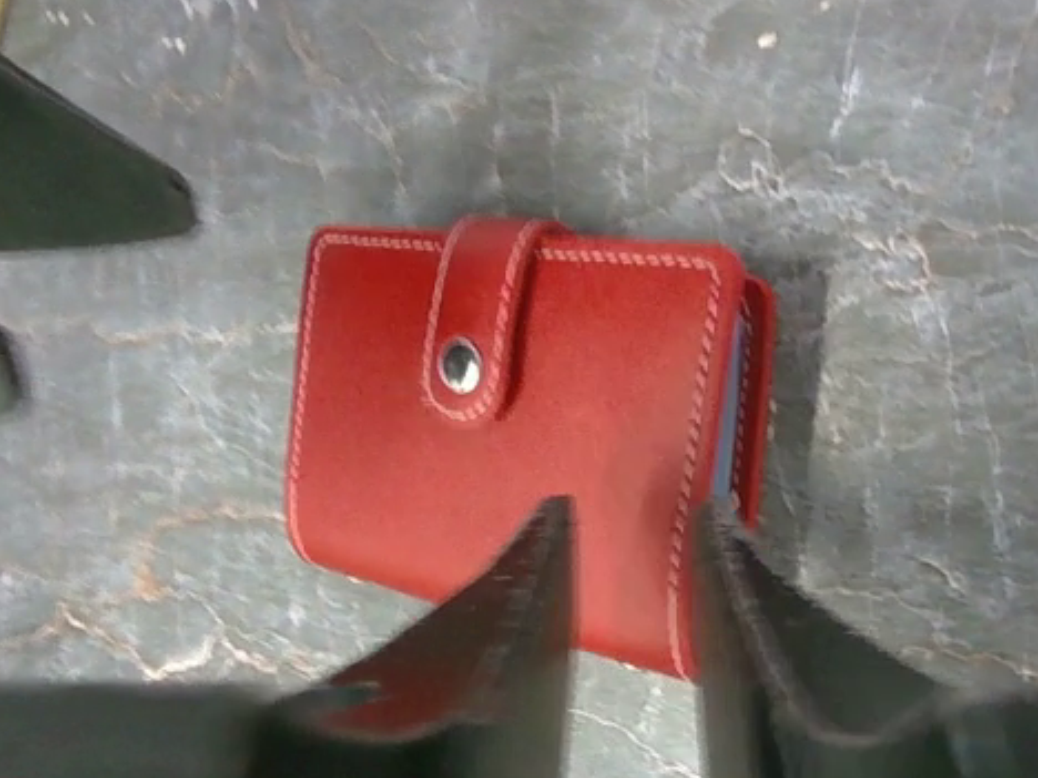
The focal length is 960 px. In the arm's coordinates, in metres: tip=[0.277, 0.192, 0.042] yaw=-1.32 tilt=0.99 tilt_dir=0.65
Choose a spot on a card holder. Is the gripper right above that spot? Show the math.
Card holder: pixel (533, 360)
Spot straight below the gripper: (667, 507)
Error right in the image ≈ -0.029 m
Error up in the image ≈ 0.025 m
Image right, in the arm's axes = (cos(yaw), sin(yaw)) = (cos(-1.32), sin(-1.32)) = (0.248, -0.969)
Image up, in the arm's axes = (-sin(yaw), cos(yaw)) = (0.969, 0.248)
Move = error right * image right + error up * image up = -0.029 * (0.248, -0.969) + 0.025 * (0.969, 0.248) = (0.017, 0.034) m
Target = tip + move = (0.277, 0.192) + (0.017, 0.034) = (0.294, 0.226) m
Distance to move = sqrt(0.017^2 + 0.034^2) = 0.038 m
Lined up (within 0.02 m)? 0.038 >= 0.02, so no
